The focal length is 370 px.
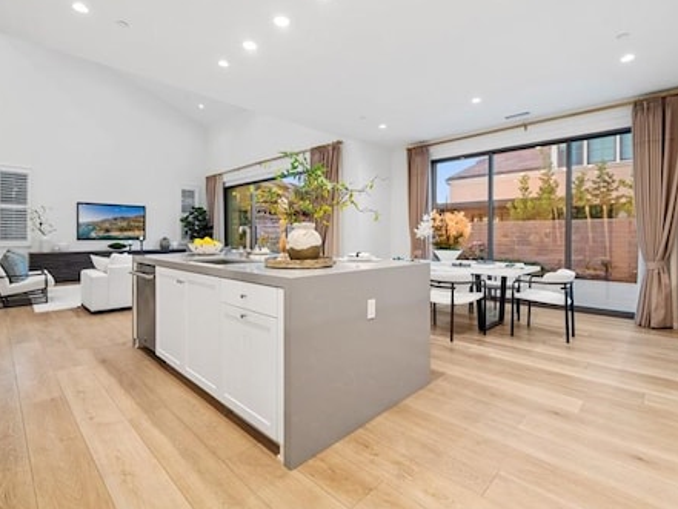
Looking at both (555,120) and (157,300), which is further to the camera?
(555,120)

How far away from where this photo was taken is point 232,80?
12.9ft

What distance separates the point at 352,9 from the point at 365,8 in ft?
0.30

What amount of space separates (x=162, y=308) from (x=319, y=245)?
1.47m

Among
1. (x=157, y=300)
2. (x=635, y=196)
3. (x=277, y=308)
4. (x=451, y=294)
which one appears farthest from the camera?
(x=635, y=196)

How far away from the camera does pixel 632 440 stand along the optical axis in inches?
76.3

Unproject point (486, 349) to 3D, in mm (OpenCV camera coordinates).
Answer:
(1324, 843, 3352)

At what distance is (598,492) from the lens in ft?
5.14

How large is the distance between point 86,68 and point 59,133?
159 cm

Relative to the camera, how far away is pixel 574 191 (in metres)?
4.80

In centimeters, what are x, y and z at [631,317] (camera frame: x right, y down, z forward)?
(355, 75, 451)

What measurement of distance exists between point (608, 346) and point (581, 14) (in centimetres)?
283

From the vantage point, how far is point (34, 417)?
216 centimetres

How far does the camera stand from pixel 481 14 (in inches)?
104

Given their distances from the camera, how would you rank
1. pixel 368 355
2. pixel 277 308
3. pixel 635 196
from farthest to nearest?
pixel 635 196 → pixel 368 355 → pixel 277 308

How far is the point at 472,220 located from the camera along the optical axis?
5.77 m

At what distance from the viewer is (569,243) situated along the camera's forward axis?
4874 millimetres

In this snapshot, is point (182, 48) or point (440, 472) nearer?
point (440, 472)

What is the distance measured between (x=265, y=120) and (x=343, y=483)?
754 centimetres

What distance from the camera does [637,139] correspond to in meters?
4.09

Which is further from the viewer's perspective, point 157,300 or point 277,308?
point 157,300

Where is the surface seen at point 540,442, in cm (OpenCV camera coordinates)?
(103, 95, 193)

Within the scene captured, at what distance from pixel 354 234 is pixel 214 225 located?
4855 mm
